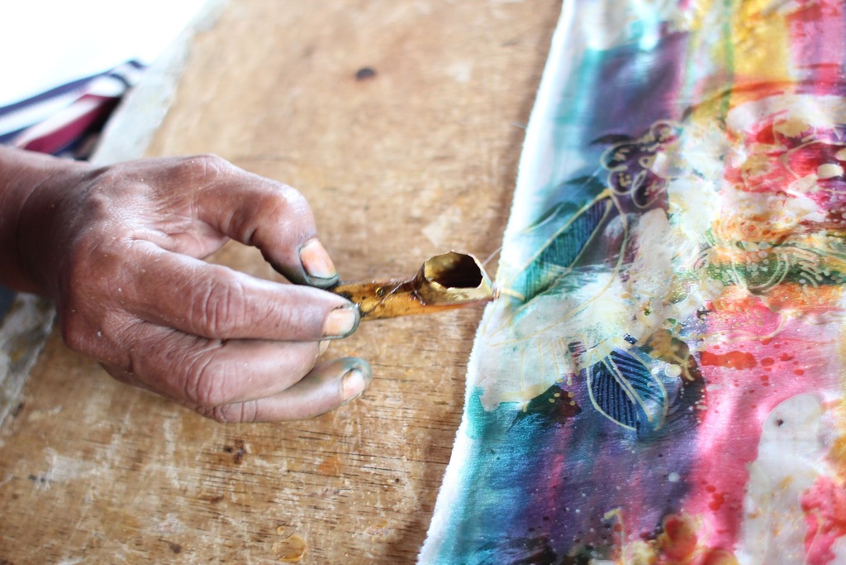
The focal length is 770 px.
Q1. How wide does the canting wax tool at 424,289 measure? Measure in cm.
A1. Just about 1.8 centimetres.

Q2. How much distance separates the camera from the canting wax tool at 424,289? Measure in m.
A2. Estimated at 0.295 metres.

